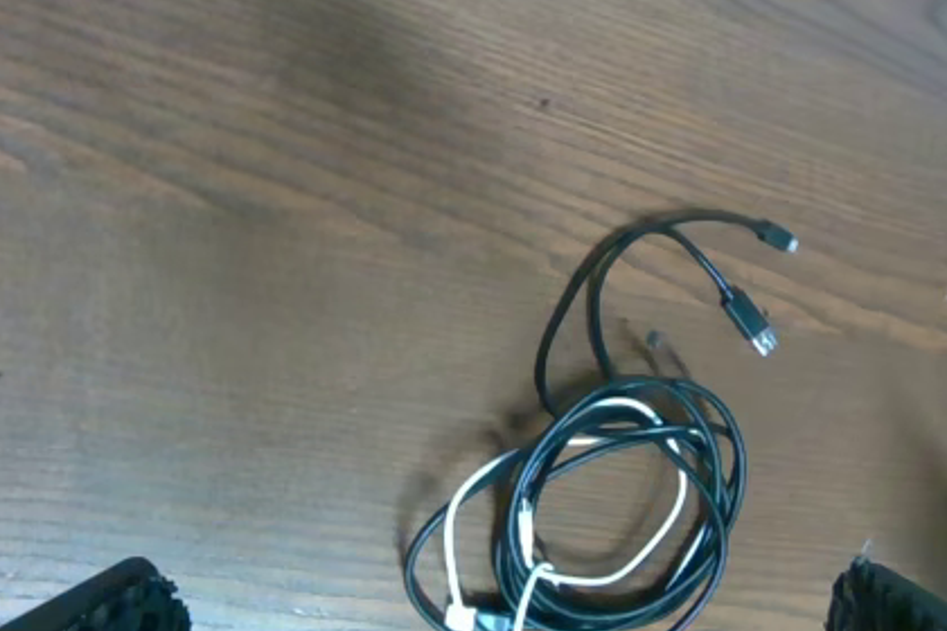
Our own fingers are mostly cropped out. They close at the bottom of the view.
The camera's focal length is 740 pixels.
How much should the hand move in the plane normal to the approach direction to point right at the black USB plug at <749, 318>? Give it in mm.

right: 143mm, then down: 100mm

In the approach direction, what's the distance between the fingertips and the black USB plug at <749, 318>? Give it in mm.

~323mm

